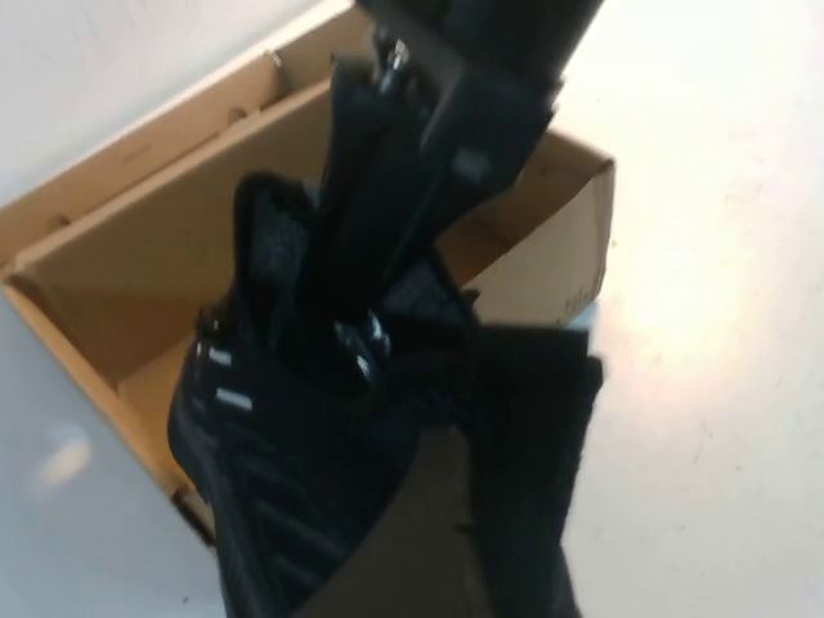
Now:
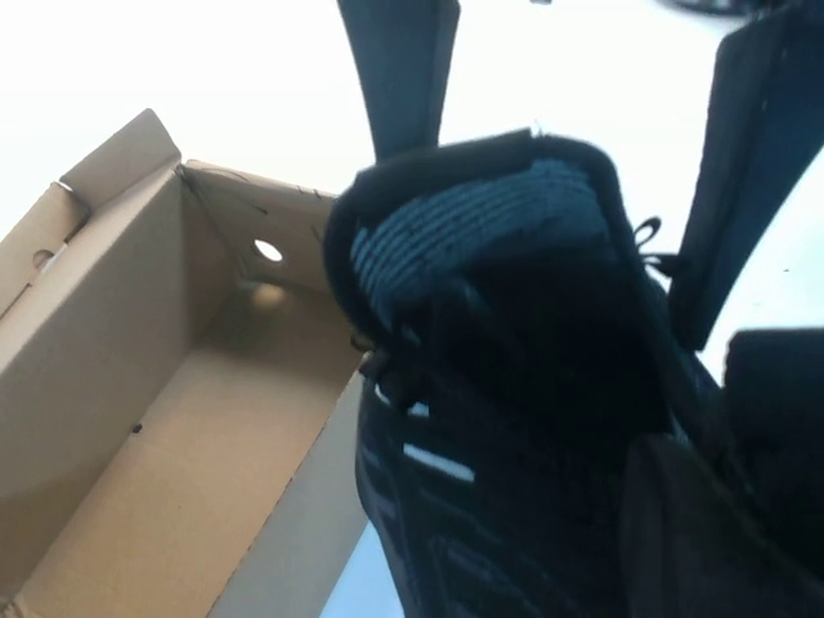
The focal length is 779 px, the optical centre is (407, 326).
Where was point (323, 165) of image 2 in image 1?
hidden
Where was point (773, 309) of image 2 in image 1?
out of view
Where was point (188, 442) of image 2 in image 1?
hidden
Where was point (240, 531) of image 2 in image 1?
hidden
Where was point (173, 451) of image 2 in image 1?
hidden
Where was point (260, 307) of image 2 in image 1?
hidden
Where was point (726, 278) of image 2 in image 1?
moved
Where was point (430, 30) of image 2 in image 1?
moved
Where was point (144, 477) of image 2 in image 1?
hidden
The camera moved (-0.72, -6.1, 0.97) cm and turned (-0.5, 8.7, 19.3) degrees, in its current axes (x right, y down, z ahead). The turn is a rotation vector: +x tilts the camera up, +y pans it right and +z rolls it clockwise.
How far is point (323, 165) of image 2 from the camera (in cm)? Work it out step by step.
In image 1: hidden, so can't triangulate
Estimated depth: about 72.0 cm
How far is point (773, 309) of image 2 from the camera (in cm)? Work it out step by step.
In image 1: out of view, so can't triangulate
Estimated depth: about 53.5 cm
